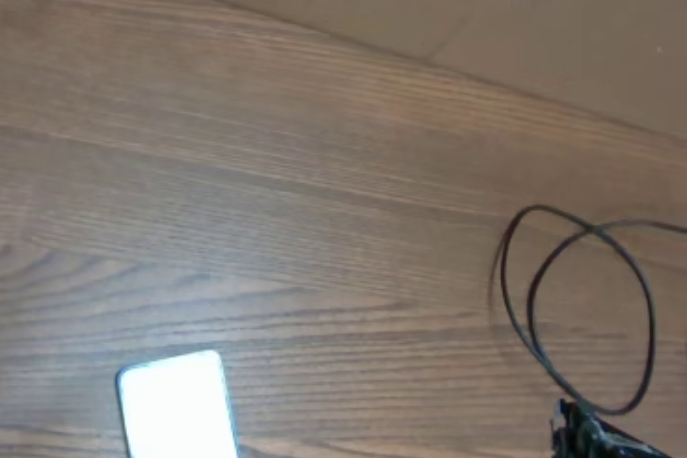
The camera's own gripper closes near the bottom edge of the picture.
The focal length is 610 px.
Prompt: Compute the lateral displacement of the phone at (177, 412) from the center of the fingertips. Report lengths in millimeters. Digits only. Positive means right.
Response: -66

Prompt: Say the depth of the phone at (177, 412). Report lengths in millimeters. Digits only.
Response: 429

